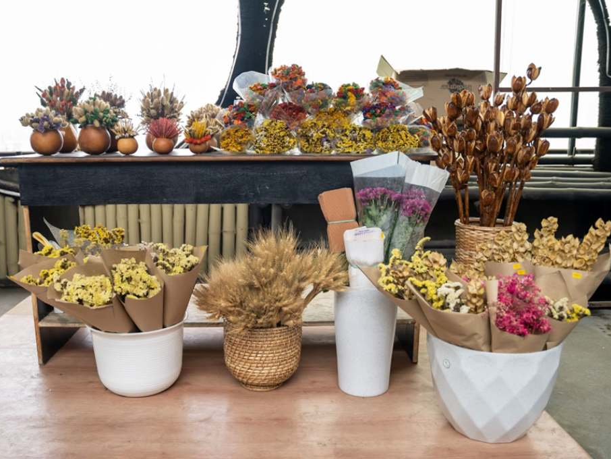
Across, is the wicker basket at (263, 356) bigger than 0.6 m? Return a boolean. false
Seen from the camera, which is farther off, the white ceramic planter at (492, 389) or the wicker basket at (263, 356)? the wicker basket
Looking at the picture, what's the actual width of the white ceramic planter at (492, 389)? 0.33 m
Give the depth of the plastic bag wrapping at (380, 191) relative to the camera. 2.37 m
